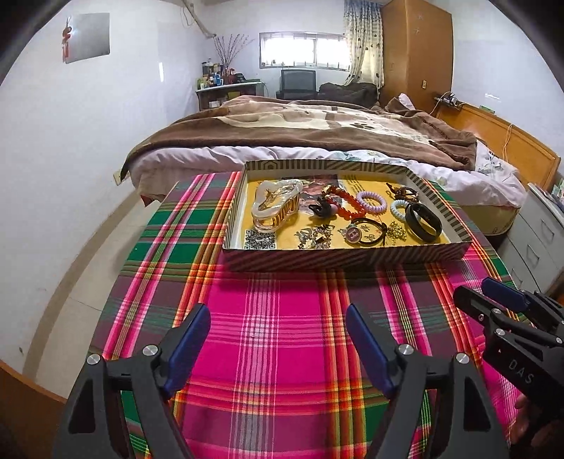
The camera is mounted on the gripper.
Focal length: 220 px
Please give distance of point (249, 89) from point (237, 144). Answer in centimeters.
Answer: Close to 202.1 cm.
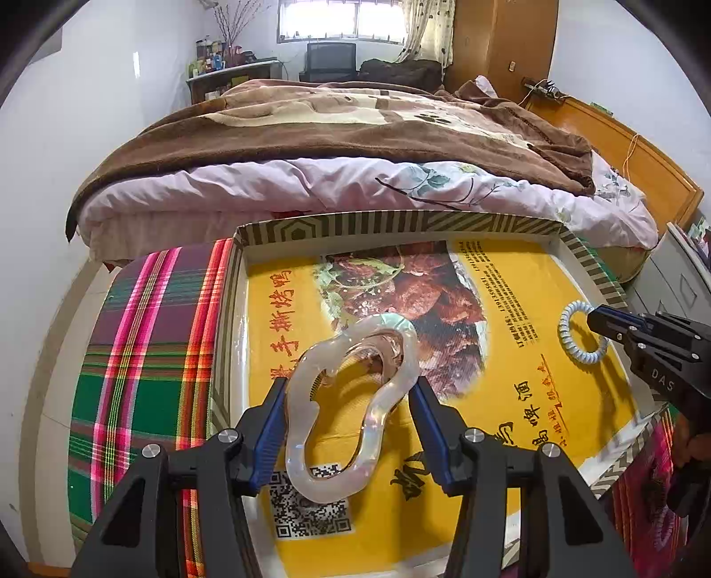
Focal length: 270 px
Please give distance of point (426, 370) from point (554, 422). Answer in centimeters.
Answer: Close to 9.9 cm.
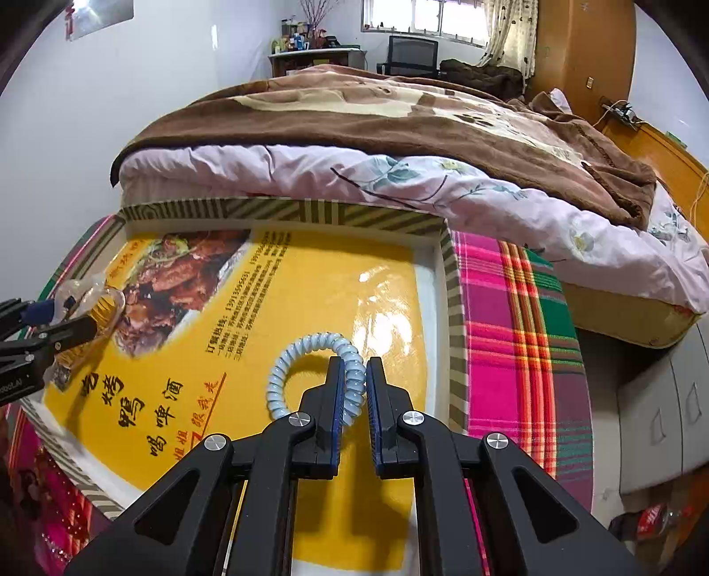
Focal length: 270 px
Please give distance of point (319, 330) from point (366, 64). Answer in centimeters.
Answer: Close to 260.4 cm.
